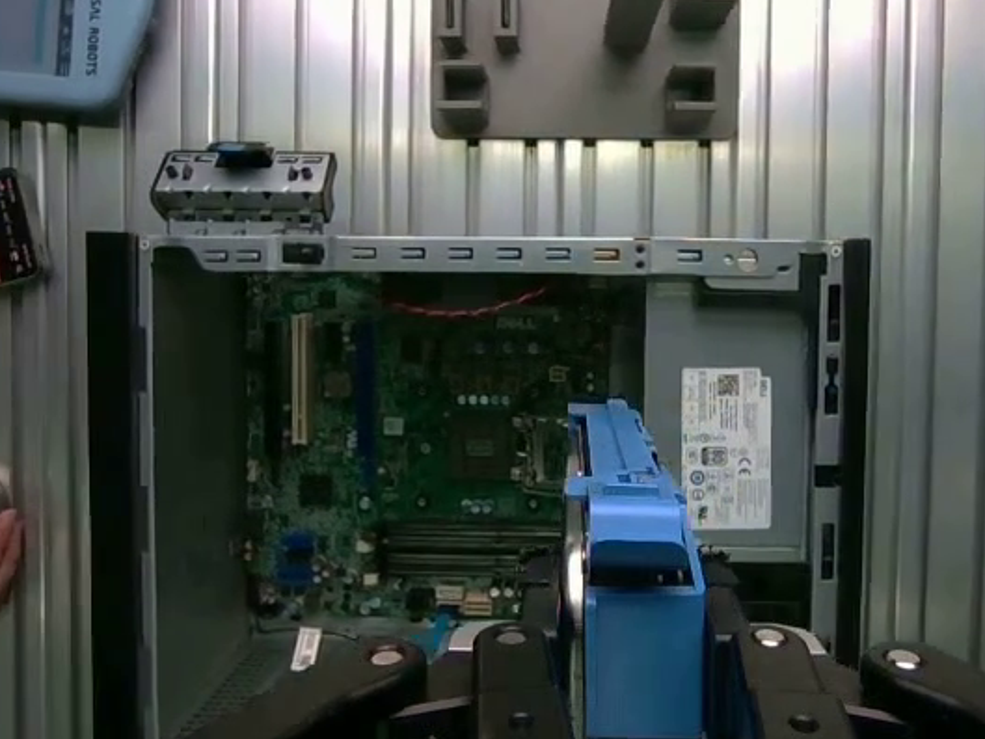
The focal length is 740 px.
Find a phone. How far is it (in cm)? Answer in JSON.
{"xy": [6, 246], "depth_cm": 49.3}
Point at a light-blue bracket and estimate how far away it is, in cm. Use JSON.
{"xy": [645, 585], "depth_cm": 13.1}
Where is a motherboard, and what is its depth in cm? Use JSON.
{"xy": [412, 395], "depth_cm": 49.1}
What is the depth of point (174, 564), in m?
0.371
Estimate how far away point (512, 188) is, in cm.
50.4
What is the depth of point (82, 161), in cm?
50.3
